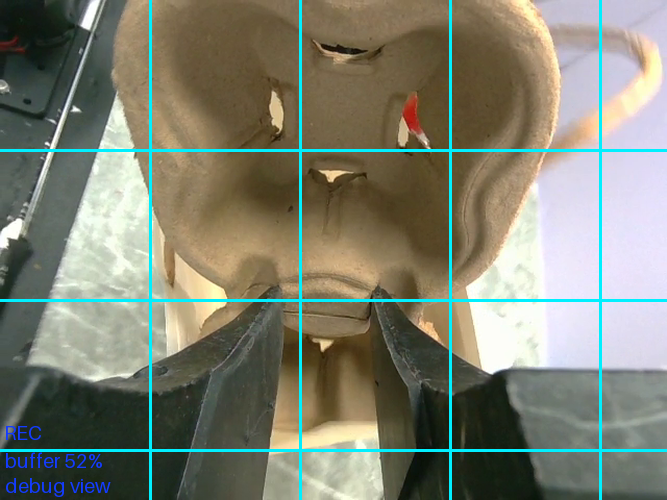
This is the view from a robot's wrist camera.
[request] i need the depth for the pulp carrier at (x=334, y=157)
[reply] 13.5 centimeters
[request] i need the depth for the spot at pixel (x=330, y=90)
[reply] 11.7 centimeters
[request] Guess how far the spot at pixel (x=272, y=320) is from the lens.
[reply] 11.7 centimeters
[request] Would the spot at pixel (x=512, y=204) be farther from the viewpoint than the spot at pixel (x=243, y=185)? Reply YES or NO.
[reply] NO
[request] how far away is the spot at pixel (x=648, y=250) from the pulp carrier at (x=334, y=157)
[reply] 64.6 centimeters
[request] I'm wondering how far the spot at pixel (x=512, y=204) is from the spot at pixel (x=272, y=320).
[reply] 7.3 centimeters
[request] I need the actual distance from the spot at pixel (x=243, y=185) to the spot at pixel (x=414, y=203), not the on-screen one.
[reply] 5.6 centimeters
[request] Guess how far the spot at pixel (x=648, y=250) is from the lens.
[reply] 59.4 centimeters
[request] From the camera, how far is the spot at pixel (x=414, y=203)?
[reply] 13.5 centimeters
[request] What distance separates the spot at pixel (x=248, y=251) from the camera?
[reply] 13.5 centimeters
